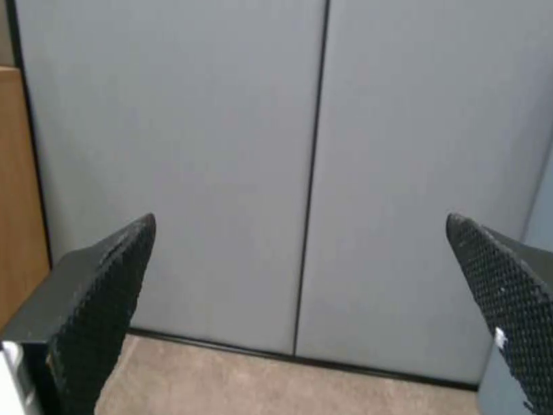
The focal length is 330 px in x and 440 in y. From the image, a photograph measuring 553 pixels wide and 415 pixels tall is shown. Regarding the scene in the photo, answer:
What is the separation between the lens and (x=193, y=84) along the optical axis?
0.599m

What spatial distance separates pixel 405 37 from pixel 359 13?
3.19 inches

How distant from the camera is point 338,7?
0.543 m

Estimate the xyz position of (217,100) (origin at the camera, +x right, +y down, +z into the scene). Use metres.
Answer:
(-0.108, -0.146, 0.605)

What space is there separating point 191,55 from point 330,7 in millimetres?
246

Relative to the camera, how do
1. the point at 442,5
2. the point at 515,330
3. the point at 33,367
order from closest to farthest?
the point at 33,367 < the point at 515,330 < the point at 442,5

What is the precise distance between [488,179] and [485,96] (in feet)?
0.381

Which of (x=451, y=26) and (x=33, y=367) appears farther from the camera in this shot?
(x=451, y=26)

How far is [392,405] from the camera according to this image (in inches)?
27.53

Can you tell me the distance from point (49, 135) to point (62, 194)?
0.094 m

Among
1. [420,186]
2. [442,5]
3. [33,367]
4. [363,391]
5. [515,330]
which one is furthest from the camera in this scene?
[363,391]

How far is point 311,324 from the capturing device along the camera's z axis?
73.4 cm

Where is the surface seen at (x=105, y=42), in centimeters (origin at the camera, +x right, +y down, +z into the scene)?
(-30.7, -22.2, 59.0)

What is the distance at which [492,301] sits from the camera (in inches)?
3.84

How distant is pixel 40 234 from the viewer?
2.288ft

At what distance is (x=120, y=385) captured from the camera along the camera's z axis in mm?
667

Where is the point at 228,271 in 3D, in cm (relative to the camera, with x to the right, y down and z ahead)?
(-10.3, 10.3, 70.8)

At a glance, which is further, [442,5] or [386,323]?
[386,323]

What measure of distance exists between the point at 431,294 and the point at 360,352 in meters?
0.184

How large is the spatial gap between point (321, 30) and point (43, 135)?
560mm

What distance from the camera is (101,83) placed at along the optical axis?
0.612m

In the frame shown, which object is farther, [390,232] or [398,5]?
[390,232]

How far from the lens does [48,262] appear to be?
733mm
